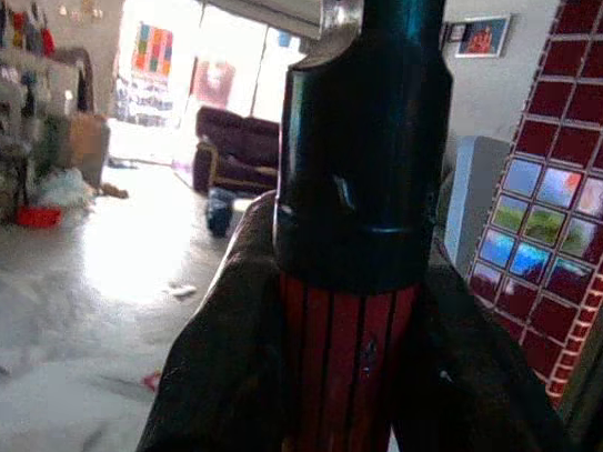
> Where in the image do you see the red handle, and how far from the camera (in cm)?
(348, 391), 7 cm
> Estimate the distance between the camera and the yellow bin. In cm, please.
Not in the image.
